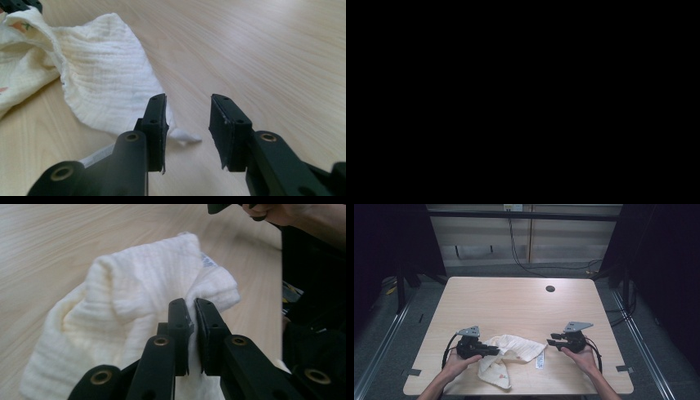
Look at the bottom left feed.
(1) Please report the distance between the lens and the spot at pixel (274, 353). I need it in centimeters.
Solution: Roughly 21.0cm.
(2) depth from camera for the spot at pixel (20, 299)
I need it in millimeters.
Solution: Close to 148mm.
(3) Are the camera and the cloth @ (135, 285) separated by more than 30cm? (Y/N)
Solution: N
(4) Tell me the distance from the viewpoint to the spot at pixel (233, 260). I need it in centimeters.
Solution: It's about 29.7cm away.
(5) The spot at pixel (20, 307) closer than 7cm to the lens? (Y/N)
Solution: N
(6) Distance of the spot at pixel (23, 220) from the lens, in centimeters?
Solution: I'd estimate 19.9cm.
